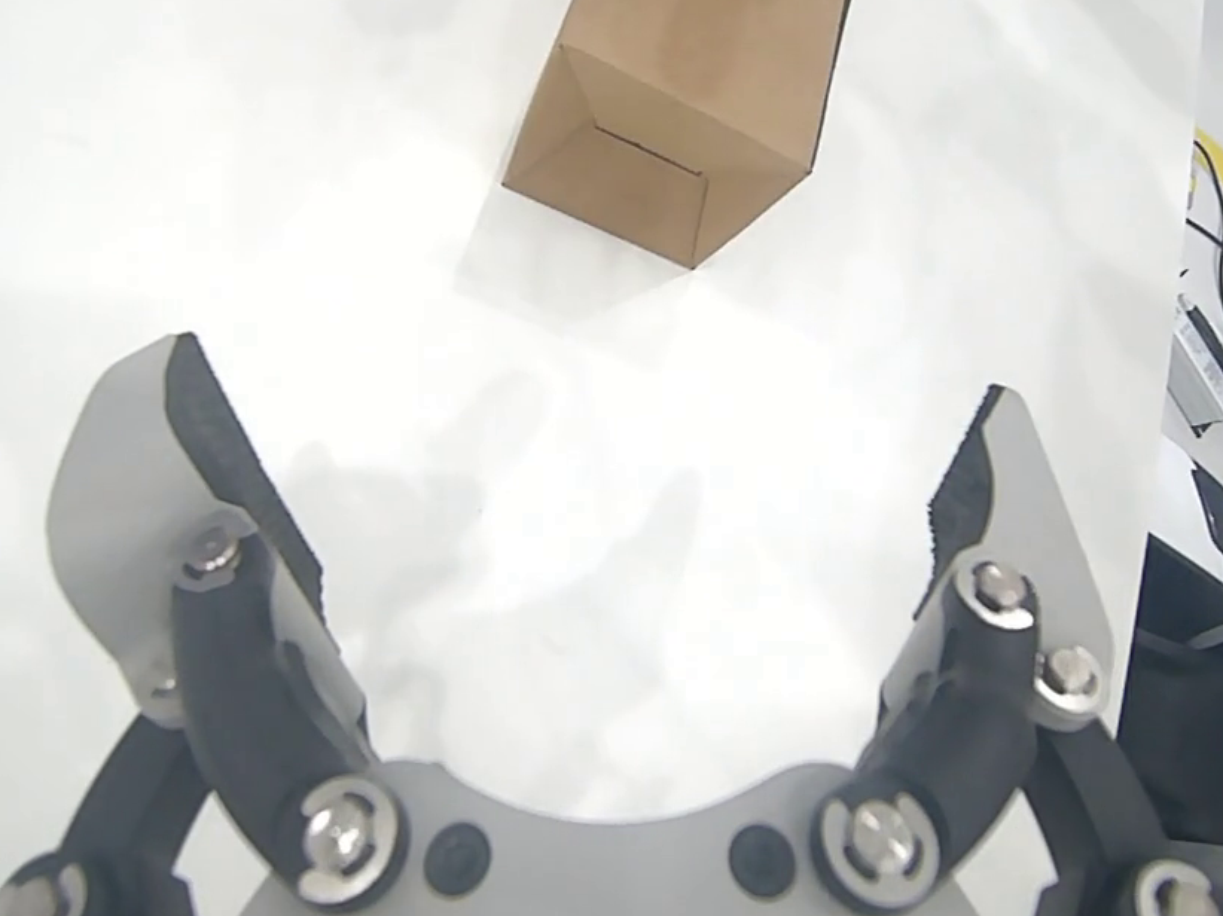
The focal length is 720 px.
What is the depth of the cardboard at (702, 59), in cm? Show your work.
Actual span ≈ 8.2 cm
Edges: (570, 6), (825, 109)
Span in pixels = sqrt((825 - 570)^2 + (109 - 6)^2) = 275 px
Distance = focal length * actual span / span in pixels = 720 * 8.2 / 275 = 21.5 cm
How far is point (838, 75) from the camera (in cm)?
33.8
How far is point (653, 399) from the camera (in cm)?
25.9
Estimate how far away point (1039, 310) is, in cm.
35.0
